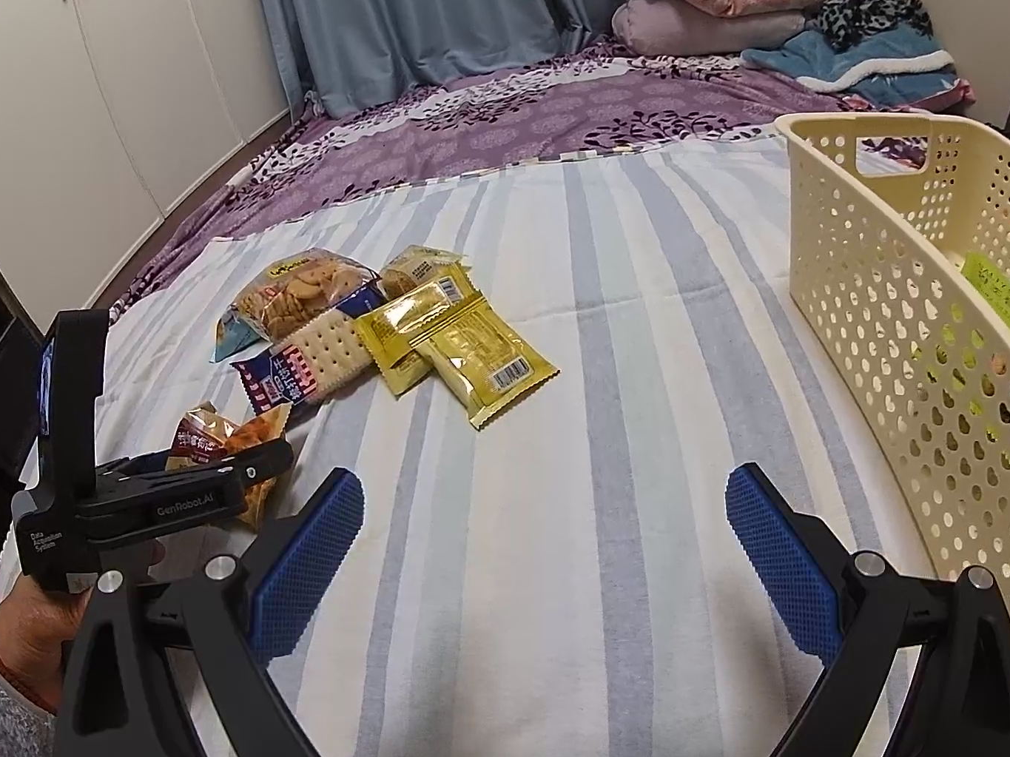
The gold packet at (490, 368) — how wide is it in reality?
roughly 48 mm

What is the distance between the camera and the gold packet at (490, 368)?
roughly 241 mm

